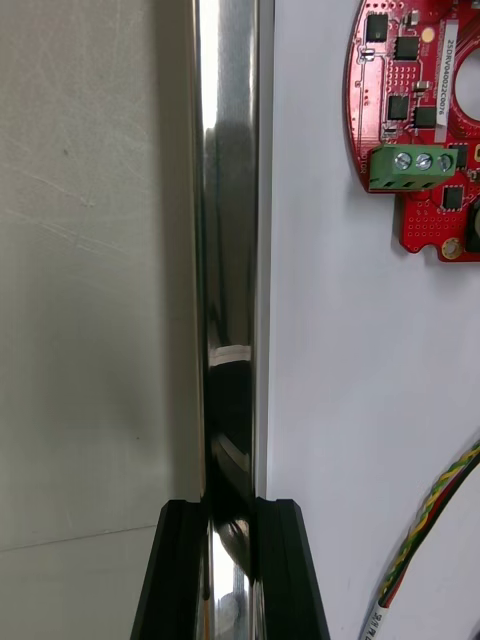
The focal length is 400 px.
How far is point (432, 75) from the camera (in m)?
0.10
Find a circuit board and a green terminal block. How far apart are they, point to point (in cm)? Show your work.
Circuit board: pixel (400, 78), depth ≈ 10.4 cm
Green terminal block: pixel (387, 167), depth ≈ 10.3 cm
Difference in the image plane ≈ 2.4 cm
Depth difference = 10.4 - 10.3 = 0.1 cm
Distance = sqrt(difference in the image plane^2 + depth difference^2) = sqrt(2.4^2 + 0.1^2) = 2.4 cm
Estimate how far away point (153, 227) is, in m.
0.10
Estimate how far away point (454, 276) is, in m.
0.12
